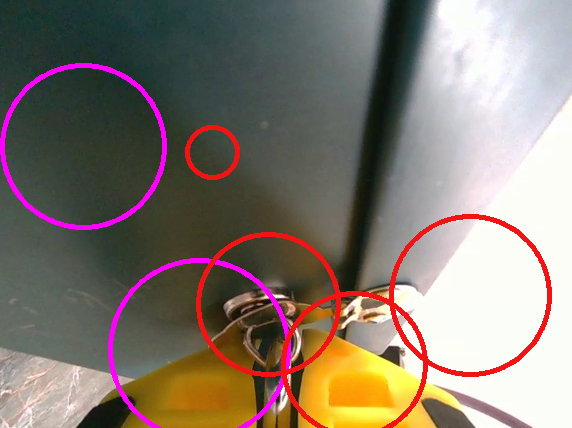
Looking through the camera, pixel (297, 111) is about 1.8 inches away.
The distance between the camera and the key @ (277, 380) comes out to 2.5 inches.
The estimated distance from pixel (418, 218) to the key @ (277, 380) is 1.4 inches.
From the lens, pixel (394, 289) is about 3.1 inches away.
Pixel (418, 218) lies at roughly 2.5 inches from the camera.
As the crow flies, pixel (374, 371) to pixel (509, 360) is 22.9 inches.
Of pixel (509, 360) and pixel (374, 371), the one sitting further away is pixel (509, 360).
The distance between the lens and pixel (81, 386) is 6.9 inches.
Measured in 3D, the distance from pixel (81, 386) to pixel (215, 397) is 5.5 inches.
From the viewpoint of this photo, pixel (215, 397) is 2.8 inches away.
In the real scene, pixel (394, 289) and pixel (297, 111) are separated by 1.9 inches, point to point.
